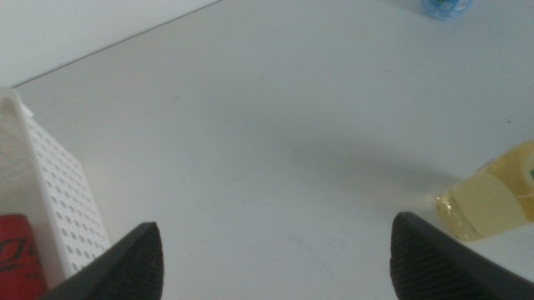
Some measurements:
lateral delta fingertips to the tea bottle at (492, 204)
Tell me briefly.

202 mm right, approximately.

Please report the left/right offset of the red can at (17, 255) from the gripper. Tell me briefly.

Looks like 235 mm left.

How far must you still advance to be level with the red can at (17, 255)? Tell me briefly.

Still 192 mm.

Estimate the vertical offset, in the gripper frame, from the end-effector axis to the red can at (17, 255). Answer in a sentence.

Moving 145 mm down aligns it.

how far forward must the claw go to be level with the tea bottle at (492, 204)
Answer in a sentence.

I'd say 205 mm.

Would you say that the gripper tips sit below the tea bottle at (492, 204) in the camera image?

Yes.

